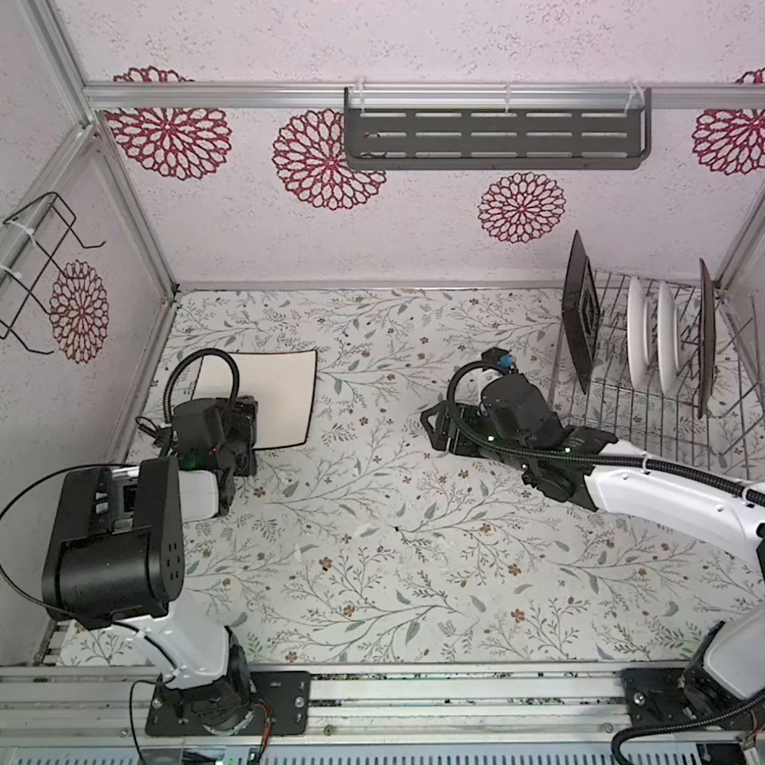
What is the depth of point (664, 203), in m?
1.140
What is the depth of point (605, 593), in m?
0.851
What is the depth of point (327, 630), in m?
0.820
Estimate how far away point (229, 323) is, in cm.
117.7
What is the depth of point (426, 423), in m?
0.821
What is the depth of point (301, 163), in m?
1.060
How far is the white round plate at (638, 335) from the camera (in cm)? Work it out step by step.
True size ~ 17.9 cm
Edge pixels: (638, 282), (638, 388)
Size in the image = 388 - 282 = 106 px
Focal length ~ 590 px
Depth = focal length * true size / size in the image = 590 * 17.9 / 106 = 99.6 cm
